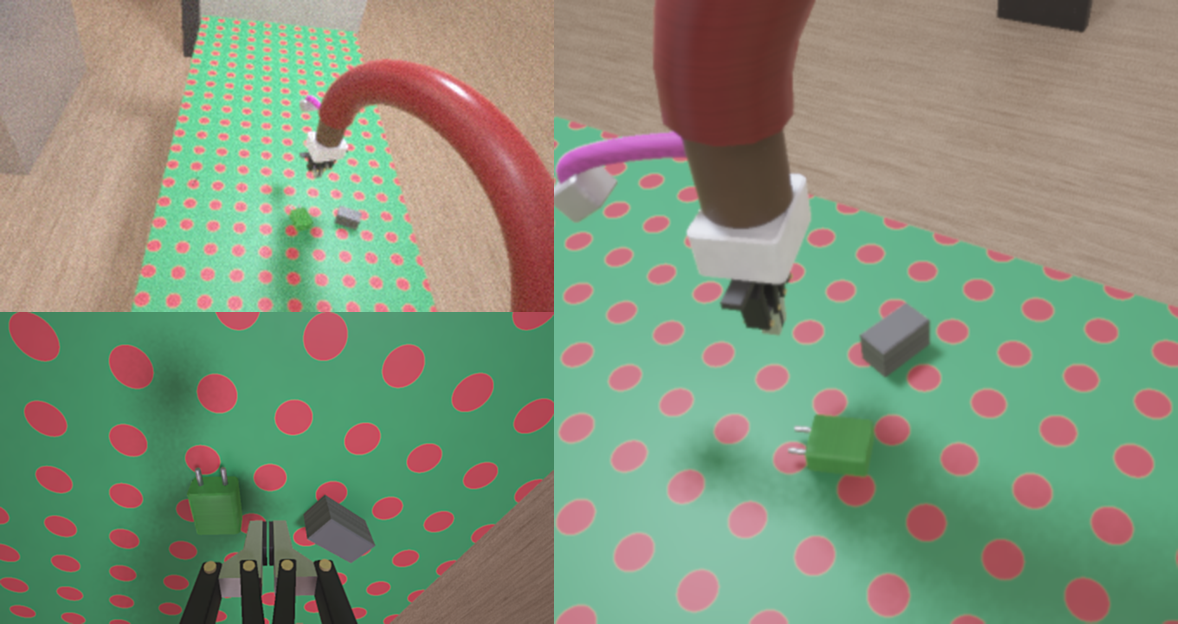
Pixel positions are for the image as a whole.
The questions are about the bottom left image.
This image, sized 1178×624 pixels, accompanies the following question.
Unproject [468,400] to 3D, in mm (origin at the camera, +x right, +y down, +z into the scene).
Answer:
(134, -48, 191)

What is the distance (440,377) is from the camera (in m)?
0.182

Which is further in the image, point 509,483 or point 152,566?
point 152,566

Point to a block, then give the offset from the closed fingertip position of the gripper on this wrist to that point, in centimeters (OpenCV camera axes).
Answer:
(338, 530), offset (5.2, 1.8, 8.0)

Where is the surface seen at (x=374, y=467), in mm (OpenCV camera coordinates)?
(79, 0, 221)

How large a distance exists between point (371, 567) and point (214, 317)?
0.273m

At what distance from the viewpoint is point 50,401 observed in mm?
186

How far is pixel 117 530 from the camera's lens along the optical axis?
0.254 m

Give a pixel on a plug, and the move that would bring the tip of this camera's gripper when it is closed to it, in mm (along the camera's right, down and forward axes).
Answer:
[215,503], offset (-42, -3, 73)

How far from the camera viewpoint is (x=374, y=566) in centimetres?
29.1

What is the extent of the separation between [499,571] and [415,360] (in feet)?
5.750

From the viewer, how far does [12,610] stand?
32.5 centimetres

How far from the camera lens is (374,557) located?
28.3cm

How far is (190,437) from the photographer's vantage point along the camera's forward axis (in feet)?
0.666

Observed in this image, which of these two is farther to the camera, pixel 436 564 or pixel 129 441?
pixel 436 564

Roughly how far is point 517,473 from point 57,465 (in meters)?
0.373

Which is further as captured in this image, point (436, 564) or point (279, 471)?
point (436, 564)

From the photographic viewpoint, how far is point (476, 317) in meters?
0.163

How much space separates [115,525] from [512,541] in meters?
1.666
